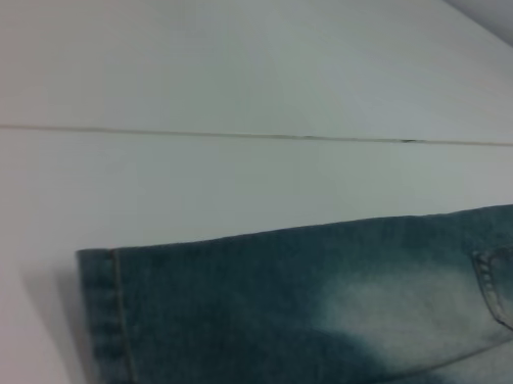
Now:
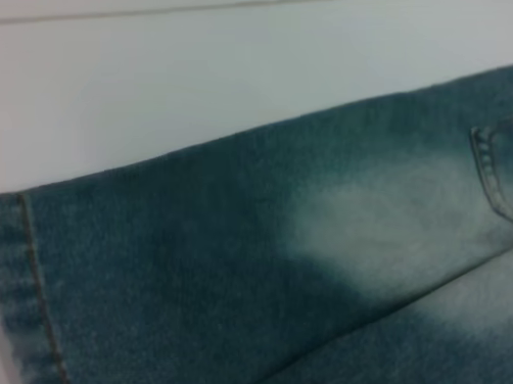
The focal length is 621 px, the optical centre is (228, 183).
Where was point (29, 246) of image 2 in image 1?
[115, 293]
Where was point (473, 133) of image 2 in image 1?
[475, 255]
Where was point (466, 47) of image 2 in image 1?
[465, 190]
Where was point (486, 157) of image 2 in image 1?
[487, 276]
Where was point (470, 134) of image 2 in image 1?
[472, 256]
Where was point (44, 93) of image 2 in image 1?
[122, 185]
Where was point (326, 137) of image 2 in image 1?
[351, 243]
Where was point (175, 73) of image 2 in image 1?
[225, 181]
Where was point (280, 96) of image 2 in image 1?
[311, 209]
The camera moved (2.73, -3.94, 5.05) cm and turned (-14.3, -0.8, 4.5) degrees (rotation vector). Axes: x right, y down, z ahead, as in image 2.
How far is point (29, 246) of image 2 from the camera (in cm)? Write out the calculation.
Match in image 1: (115, 293)
Lens distortion: small
Without the rotation = (115, 293) rotated by (14.3, 0.8, -4.5) degrees = (128, 145)
Shift in y = 145 - 246 = -101 px
Pixels from centre = 145 - 183 = -38 px
Depth = (focal length × move down - pixels from centre × move ahead) / shift = (621 × (-3.94) - (-38) × 5.05) / (-101) = (-2446.74 - (-191.9)) / (-101) = -2254.84 / (-101) = 22.3 cm
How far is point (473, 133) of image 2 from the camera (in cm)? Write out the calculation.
Match in image 1: (475, 255)
Lens distortion: small
Without the rotation = (475, 255) rotated by (14.3, 0.8, -4.5) degrees = (486, 79)
Shift in y = 79 - 133 = -54 px
Pixels from centre = 79 - 183 = -104 px
Depth = (focal length × move down - pixels from centre × move ahead) / shift = (621 × (-3.94) - (-104) × 5.05) / (-54) = (-2446.74 - (-525.2)) / (-54) = -1921.54 / (-54) = 35.6 cm
